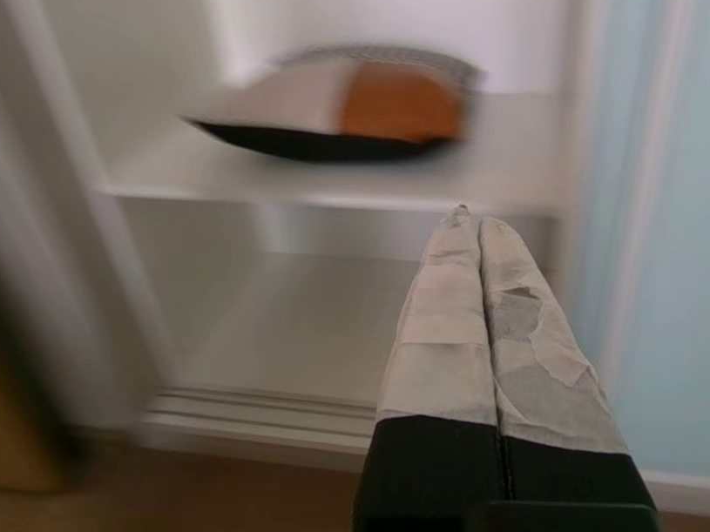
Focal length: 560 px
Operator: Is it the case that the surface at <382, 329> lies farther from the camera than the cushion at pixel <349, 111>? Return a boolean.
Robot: True
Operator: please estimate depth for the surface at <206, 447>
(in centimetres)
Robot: 109.6cm.
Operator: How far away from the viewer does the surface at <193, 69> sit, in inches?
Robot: 42.1in.
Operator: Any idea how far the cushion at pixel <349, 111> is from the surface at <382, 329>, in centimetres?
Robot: 54.1cm.
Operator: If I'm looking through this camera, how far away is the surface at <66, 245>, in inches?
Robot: 36.1in.
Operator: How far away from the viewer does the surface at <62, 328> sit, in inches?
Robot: 38.8in.
